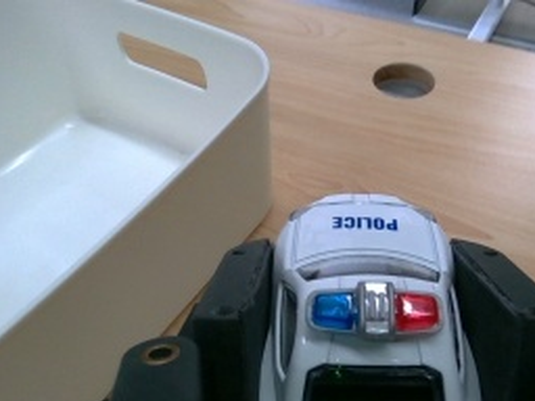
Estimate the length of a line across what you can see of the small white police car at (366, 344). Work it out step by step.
True span: about 3.6 cm
Endpoints: (266, 344), (467, 344)
Span in pixels = 467 - 266 = 201 px
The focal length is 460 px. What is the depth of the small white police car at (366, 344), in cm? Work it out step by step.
Distance = focal length * true span / span in pixels = 460 * 3.6 / 201 = 8.2 cm
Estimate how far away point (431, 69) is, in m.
0.371
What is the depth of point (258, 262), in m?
0.090
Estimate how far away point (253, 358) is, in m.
0.076
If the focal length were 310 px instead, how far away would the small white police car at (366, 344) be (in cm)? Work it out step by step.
Distance = focal length * true span / span in pixels = 310 * 3.6 / 201 = 5.6 cm
